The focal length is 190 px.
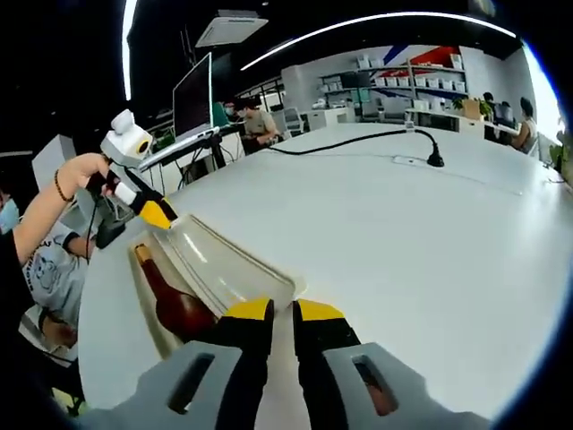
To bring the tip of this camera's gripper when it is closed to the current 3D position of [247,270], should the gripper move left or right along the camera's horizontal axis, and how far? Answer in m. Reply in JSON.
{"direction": "left", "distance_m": 0.043}

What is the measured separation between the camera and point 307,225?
199 mm

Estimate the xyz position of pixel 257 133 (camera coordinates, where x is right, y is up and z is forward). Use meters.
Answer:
(-0.326, 0.981, 2.139)

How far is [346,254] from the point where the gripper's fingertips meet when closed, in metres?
0.051

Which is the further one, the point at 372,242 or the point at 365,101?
the point at 365,101

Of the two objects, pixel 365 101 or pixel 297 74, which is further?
pixel 297 74

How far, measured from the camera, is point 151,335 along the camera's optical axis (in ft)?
0.340

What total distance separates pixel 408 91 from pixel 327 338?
5015 mm

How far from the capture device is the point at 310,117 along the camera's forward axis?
9.972 feet

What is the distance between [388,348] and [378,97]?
17.160 ft

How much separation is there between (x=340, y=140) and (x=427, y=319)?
1.796ft

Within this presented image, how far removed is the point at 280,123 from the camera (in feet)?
7.939

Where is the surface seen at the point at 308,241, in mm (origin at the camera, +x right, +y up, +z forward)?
(23, -26, 177)

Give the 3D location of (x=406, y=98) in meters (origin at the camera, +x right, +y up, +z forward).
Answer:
(2.859, 2.732, 3.106)

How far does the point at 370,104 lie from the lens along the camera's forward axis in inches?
151.87

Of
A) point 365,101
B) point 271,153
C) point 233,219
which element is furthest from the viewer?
point 365,101

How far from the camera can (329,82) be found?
4172 millimetres

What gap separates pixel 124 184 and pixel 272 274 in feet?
0.751

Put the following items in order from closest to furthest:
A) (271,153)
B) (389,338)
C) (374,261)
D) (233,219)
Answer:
1. (389,338)
2. (374,261)
3. (233,219)
4. (271,153)

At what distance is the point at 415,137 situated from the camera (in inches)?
17.90

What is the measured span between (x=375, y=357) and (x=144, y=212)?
0.897 feet

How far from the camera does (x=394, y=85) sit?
3.149 meters

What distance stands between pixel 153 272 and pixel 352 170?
0.322 metres

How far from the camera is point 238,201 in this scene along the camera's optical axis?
0.294 m

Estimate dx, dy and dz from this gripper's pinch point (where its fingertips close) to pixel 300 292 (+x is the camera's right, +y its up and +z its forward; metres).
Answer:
(0.000, -0.001, 0.000)

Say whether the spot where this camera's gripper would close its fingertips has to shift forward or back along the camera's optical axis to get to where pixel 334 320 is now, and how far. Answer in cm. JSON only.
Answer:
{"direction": "back", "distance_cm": 5.0}

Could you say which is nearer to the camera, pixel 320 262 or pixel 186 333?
pixel 186 333
